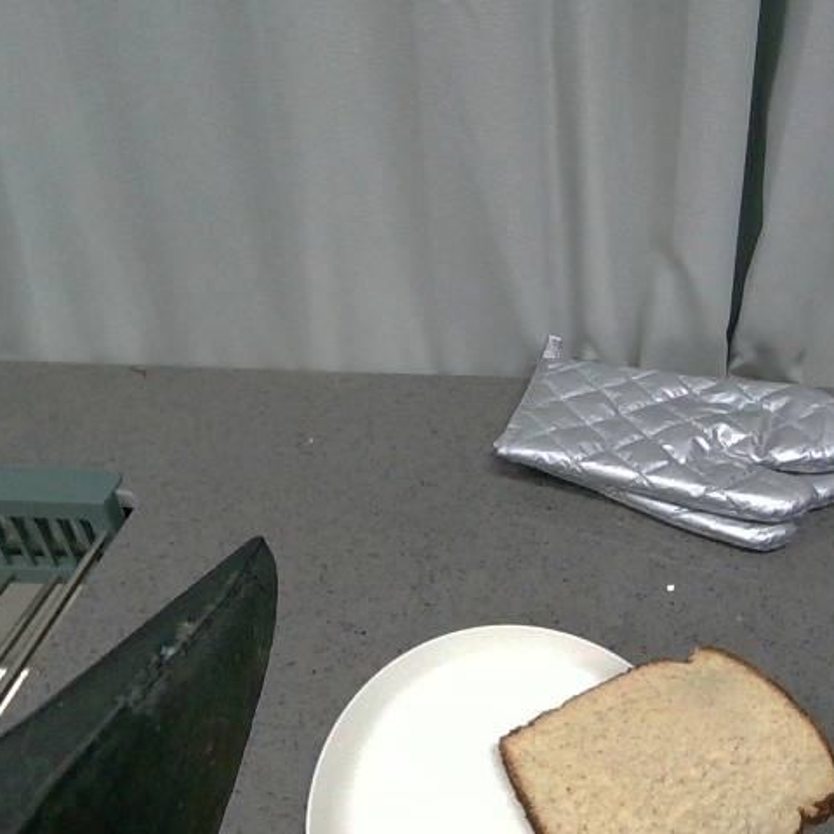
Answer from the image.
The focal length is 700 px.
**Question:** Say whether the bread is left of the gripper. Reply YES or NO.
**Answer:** NO.

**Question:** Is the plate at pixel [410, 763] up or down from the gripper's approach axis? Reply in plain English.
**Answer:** You'd move down.

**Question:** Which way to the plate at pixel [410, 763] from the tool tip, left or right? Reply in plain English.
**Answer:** Left.

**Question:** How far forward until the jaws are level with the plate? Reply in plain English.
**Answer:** Around 134 mm forward.

